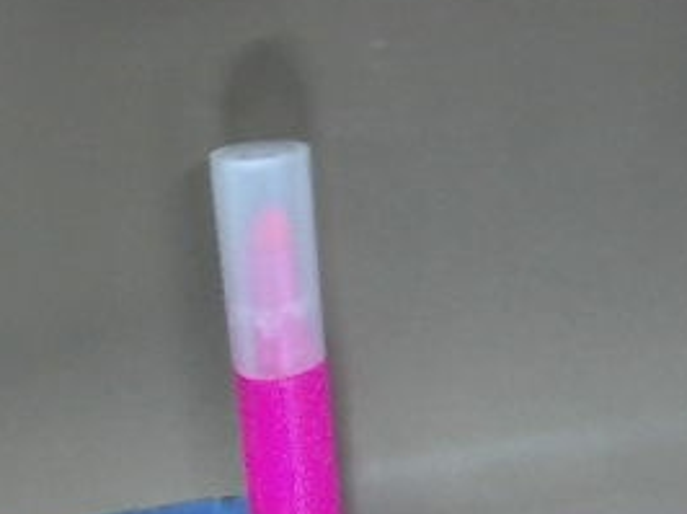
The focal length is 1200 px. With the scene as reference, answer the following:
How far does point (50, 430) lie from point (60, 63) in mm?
67

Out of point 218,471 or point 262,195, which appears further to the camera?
point 218,471

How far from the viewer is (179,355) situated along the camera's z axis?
0.684 ft

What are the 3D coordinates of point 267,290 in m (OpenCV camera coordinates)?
(-0.012, 0.005, 0.191)

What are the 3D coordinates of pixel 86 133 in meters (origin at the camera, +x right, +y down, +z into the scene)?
(-0.043, -0.021, 0.198)

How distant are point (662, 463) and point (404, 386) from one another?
0.04 m

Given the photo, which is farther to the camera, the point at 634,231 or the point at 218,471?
the point at 218,471

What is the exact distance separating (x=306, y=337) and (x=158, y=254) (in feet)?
0.10

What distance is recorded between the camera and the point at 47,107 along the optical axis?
0.650 ft

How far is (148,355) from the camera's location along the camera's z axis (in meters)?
0.21

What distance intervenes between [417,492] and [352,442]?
14mm

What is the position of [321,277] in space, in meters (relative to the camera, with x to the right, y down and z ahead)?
(-0.004, 0.003, 0.200)

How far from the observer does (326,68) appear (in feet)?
0.62

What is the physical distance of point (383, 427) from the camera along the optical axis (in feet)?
0.68

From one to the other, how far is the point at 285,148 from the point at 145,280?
1.37 inches

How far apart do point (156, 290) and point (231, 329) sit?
1.8cm

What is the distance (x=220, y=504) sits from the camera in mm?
216

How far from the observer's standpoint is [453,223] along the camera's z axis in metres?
0.19

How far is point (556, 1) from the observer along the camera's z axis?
0.18 m

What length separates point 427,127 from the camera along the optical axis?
0.623 feet
